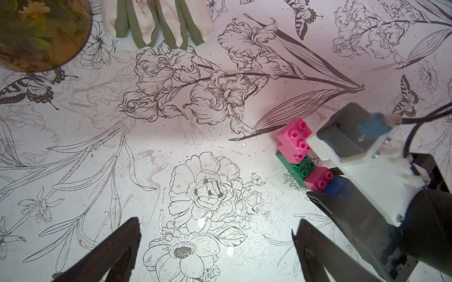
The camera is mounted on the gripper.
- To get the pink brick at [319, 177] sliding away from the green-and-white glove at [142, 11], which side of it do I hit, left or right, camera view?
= left
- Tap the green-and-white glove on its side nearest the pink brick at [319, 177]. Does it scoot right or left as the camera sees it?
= left
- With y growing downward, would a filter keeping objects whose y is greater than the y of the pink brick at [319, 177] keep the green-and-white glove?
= no
